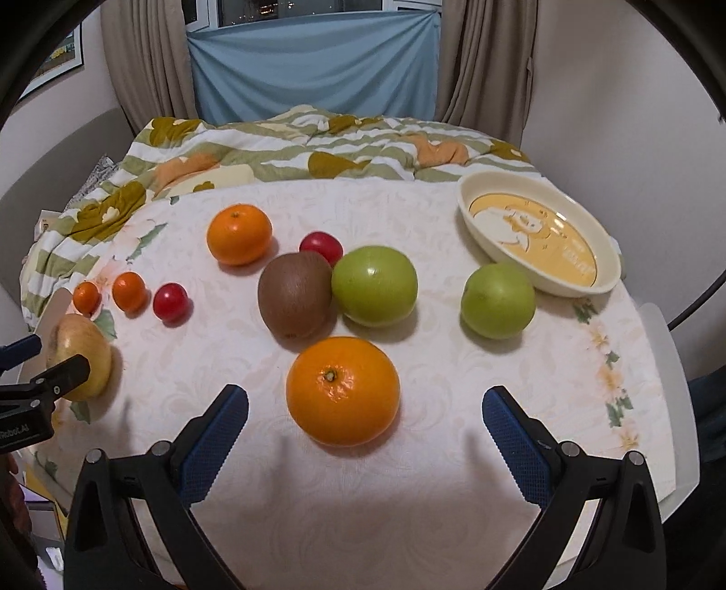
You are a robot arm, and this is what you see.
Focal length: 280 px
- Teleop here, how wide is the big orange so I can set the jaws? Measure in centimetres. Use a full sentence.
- The physical width of the big orange comes out to 5.6 centimetres.
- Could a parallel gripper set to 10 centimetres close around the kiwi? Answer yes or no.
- Yes.
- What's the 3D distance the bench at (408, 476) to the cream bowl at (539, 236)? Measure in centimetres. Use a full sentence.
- Going straight from the bench to the cream bowl covers 26.9 centimetres.
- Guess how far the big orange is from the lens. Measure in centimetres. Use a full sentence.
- The range from the camera to the big orange is 12.0 centimetres.
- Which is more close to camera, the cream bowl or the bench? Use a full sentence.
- Comparing the cream bowl with the bench, the nearer to the camera is the bench.
